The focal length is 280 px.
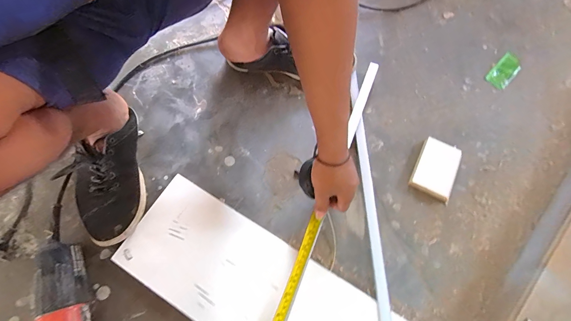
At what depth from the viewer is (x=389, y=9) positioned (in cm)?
67.7

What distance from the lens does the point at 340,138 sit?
369 mm

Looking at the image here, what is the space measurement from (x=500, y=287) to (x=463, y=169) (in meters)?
0.203

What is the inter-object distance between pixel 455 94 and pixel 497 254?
31.9cm

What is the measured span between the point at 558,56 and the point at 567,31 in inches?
2.51

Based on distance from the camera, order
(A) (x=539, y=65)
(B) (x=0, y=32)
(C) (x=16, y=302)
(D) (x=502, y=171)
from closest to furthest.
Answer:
(B) (x=0, y=32), (C) (x=16, y=302), (D) (x=502, y=171), (A) (x=539, y=65)

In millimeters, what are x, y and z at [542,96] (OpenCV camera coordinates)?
(528, -131, 581)

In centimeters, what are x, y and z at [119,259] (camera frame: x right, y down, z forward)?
(-26.8, 16.0, 45.6)

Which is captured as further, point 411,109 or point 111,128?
point 411,109

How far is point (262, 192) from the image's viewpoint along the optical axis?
0.519 metres

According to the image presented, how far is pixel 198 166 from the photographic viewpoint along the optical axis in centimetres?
52.7

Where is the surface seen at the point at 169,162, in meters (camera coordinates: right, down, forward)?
(-0.219, 0.004, 0.534)

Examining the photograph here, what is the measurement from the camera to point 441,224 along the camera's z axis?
499 mm

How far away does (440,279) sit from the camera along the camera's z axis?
469 mm

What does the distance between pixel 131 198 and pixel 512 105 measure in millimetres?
750

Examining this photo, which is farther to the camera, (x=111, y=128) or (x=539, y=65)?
(x=539, y=65)

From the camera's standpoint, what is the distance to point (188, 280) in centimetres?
44.7

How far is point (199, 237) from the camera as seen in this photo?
1.538 feet

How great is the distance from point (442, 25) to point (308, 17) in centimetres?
53.0

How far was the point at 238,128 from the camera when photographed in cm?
55.7

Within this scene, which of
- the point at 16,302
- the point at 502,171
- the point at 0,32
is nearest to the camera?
the point at 0,32

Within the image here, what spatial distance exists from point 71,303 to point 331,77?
47.8 cm
